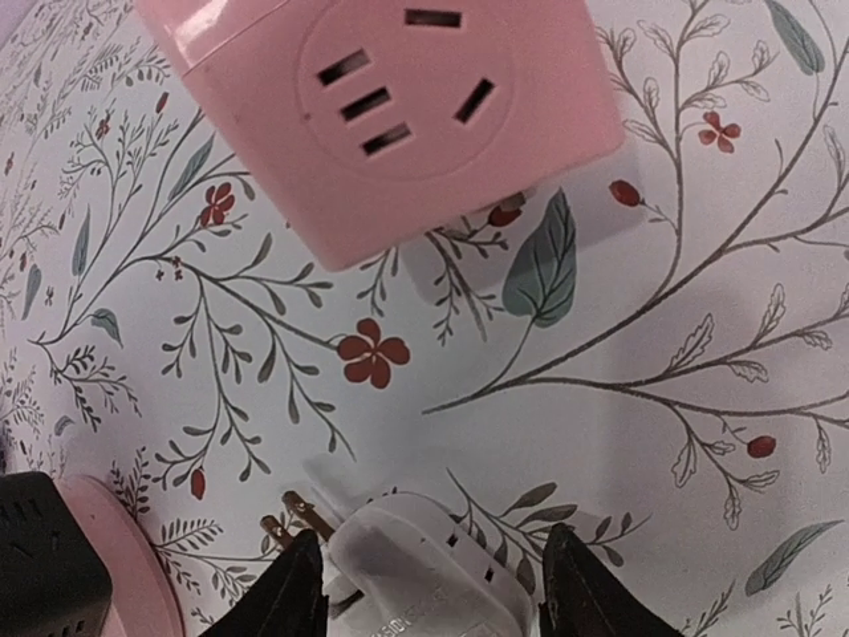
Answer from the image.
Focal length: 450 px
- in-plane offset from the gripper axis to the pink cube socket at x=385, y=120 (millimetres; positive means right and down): [-7, -87]
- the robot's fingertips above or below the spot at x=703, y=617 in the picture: above
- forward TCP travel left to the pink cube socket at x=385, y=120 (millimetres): 5
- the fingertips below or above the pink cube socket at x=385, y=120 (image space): below
